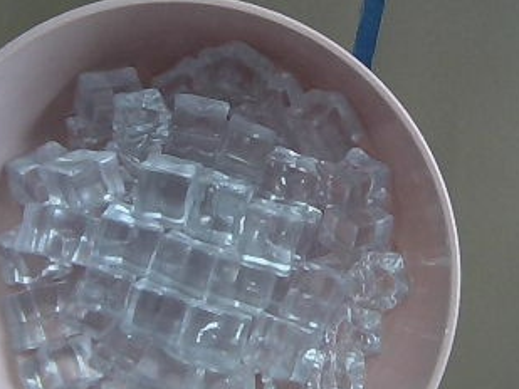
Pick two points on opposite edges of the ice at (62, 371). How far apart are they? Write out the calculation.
Actual span: about 2.7 cm
Endpoints: (22, 383), (88, 364)
Apparent span = sqrt((88 - 22)^2 + (383 - 364)^2) = 69 px
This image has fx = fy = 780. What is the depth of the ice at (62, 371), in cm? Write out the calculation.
Depth = focal length * actual span / apparent span = 780 * 2.7 / 69 = 30.5 cm
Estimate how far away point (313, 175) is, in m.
0.324
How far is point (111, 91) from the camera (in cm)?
32.4
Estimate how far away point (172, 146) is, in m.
0.318
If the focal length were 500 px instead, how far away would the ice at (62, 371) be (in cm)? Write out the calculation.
Depth = focal length * actual span / apparent span = 500 * 2.7 / 69 = 19.6 cm
